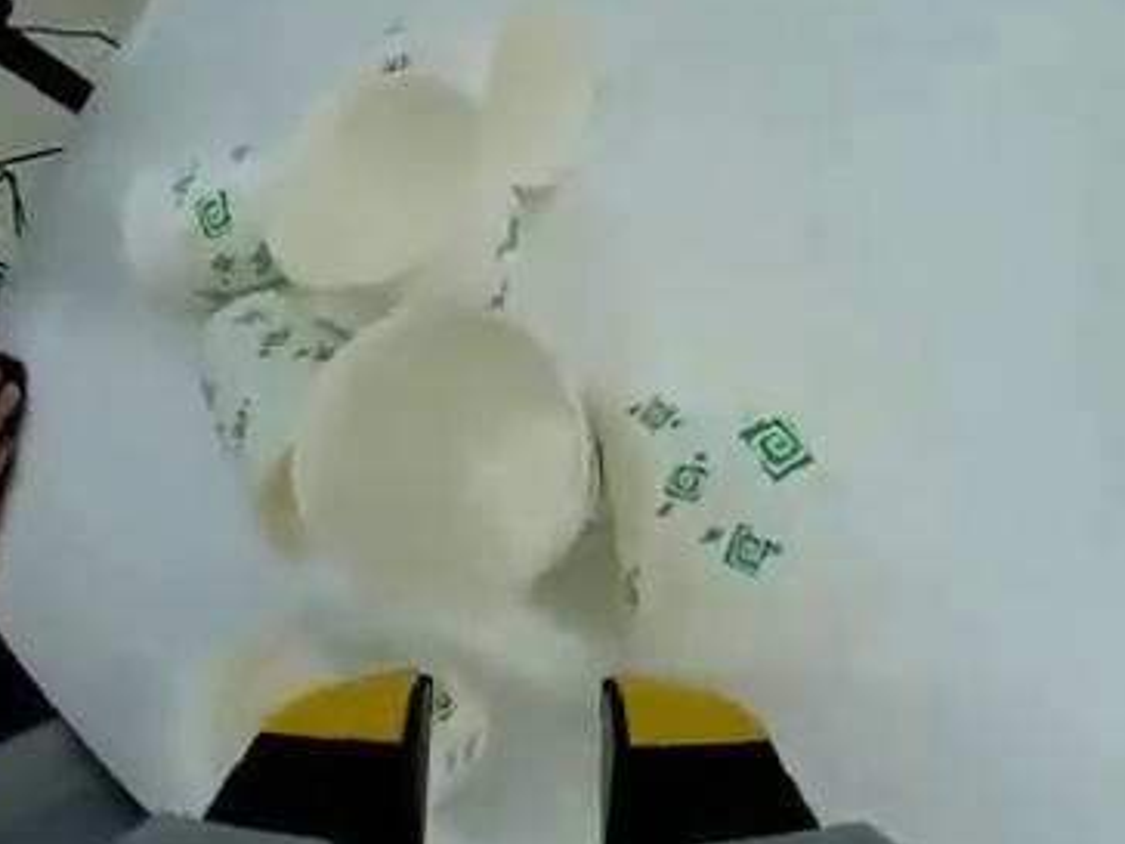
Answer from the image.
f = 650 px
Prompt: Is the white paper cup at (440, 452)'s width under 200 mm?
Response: yes

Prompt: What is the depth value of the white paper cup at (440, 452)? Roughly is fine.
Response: 6 in

